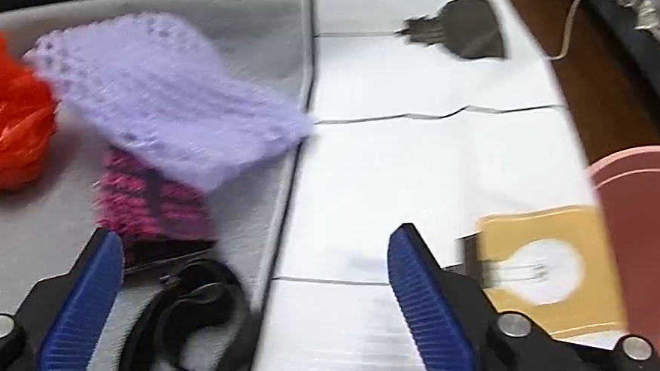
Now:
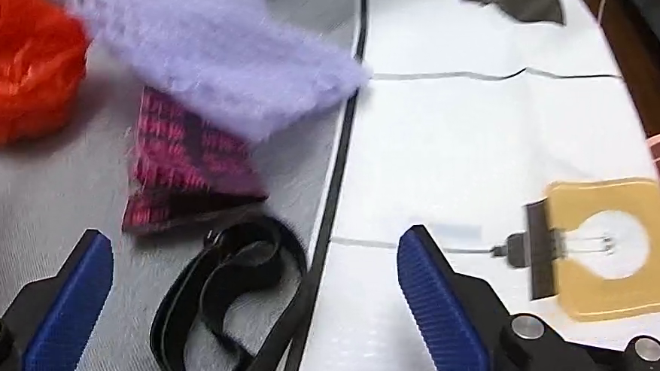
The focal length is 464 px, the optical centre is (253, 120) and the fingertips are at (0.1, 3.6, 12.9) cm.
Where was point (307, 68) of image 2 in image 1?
[256, 119]
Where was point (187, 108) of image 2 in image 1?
[145, 163]
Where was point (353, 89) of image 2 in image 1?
[299, 137]
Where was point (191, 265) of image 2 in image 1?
[151, 303]
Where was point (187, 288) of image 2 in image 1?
[148, 323]
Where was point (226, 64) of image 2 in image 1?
[179, 120]
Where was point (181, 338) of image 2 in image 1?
[144, 367]
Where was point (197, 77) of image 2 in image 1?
[152, 136]
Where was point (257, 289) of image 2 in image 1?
[208, 325]
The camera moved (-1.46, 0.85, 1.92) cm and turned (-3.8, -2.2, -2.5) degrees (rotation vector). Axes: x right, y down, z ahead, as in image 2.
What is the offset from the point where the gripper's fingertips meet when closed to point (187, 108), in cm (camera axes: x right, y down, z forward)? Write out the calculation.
Match in image 1: (145, 163)
Lens distortion: too large to triangulate
Estimated depth ≈ 19.7 cm
Right of the camera = (x − centre x) × depth ÷ focal length = (187 − 253) × 19.7 ÷ 464 = -2.8 cm
Down from the camera = (y − centre y) × depth ÷ focal length = (108 − 120) × 19.7 ÷ 464 = -0.5 cm
Offset = (right, down, depth) − fingertips = (-2.8, -0.5, 19.7) − (0.1, 3.6, 12.9) = (-2.9, -4.1, 6.8) cm
Would the fingertips close on that exact spot? no
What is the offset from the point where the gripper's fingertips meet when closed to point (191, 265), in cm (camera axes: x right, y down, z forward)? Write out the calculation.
Match in image 1: (151, 303)
Lens distortion: too large to triangulate
Estimated depth ≈ 14.3 cm
Right of the camera ≈ -2.0 cm
Down from the camera ≈ 4.7 cm
Offset = (right, down, depth) − fingertips = (-2.0, 4.7, 14.3) − (0.1, 3.6, 12.9) = (-2.1, 1.1, 1.4) cm
Would the fingertips close on that exact spot? maybe
